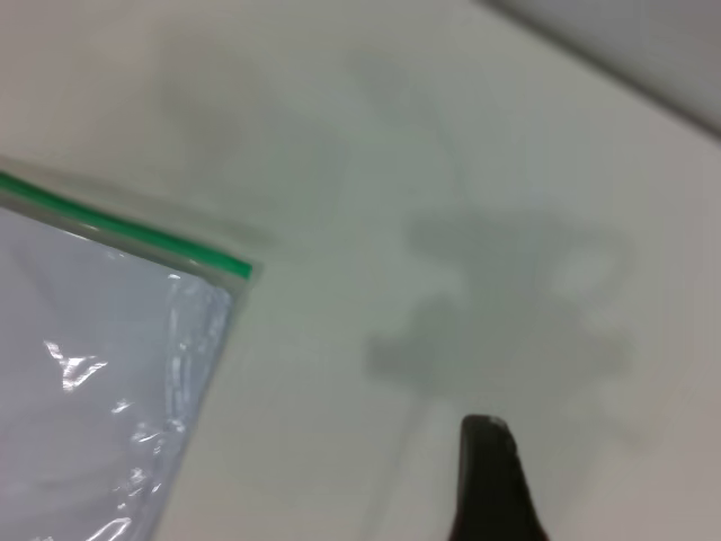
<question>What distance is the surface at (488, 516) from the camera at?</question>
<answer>The camera's distance to the surface at (488, 516) comes out to 9 cm.</answer>
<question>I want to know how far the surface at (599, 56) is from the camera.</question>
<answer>The estimated depth of the surface at (599, 56) from the camera is 43 cm.</answer>
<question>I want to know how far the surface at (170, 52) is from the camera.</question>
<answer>In this image, the depth of the surface at (170, 52) is roughly 42 cm.</answer>
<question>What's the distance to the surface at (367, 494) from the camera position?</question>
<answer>Relative to the camera, the surface at (367, 494) sits at a depth of 43 cm.</answer>
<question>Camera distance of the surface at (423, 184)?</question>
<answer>Measured from the camera, the surface at (423, 184) is 42 cm away.</answer>
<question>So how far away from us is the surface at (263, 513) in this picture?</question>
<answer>From the lens, the surface at (263, 513) is about 43 cm away.</answer>
